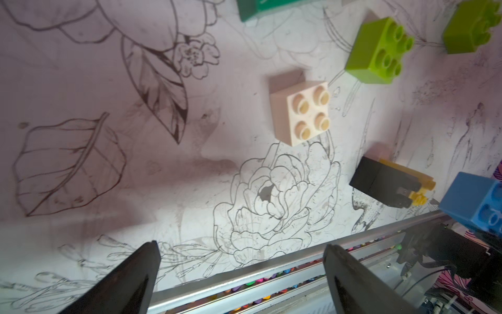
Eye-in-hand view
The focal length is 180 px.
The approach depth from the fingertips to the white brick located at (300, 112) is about 1.6 inches.
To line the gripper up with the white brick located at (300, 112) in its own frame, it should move 1.3 inches to the right and 2.4 inches up.
